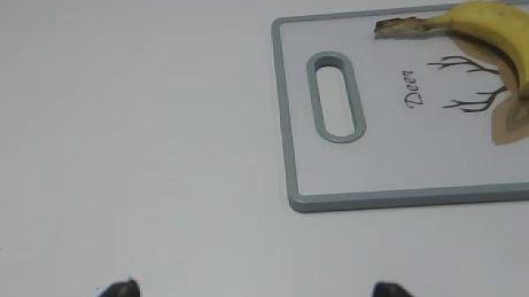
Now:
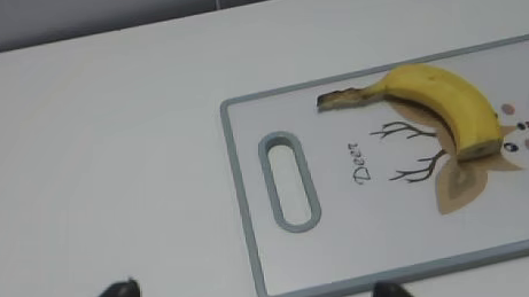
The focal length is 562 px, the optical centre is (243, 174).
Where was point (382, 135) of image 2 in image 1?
[440, 67]
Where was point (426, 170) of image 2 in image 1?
[483, 102]
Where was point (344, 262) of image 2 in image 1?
[385, 175]
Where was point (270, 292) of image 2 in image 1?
[302, 193]
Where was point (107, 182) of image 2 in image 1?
[148, 79]
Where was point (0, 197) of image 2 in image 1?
[39, 80]
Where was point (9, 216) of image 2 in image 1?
[45, 96]
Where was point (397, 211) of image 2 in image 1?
[448, 136]
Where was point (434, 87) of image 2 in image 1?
[503, 22]
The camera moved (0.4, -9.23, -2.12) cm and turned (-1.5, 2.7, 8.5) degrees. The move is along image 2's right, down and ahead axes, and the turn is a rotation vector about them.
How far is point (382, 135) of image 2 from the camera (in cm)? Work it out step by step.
Same point in image 1: (440, 67)
Lens distortion: small
Without the rotation = (440, 67) rotated by (1.5, -2.7, -8.5) degrees = (393, 28)
Shift in y = 28 - 135 = -107 px
Pixels from centre = 28 - 174 = -146 px
Depth = (focal length × move down - pixels from centre × move ahead) / shift = (562 × (-9.23) - (-146) × (-2.12)) / (-107) = (-5187.26 - 309.52) / (-107) = -5496.78 / (-107) = 51.4 cm
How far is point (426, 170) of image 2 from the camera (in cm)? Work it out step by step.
Same point in image 1: (483, 102)
Lens distortion: small
Without the rotation = (483, 102) rotated by (1.5, -2.7, -8.5) degrees = (439, 56)
Shift in y = 56 - 170 = -114 px
Pixels from centre = 56 - 174 = -118 px
Depth = (focal length × move down - pixels from centre × move ahead) / shift = (562 × (-9.23) - (-118) × (-2.12)) / (-114) = (-5187.26 - 250.16) / (-114) = -5437.42 / (-114) = 47.7 cm
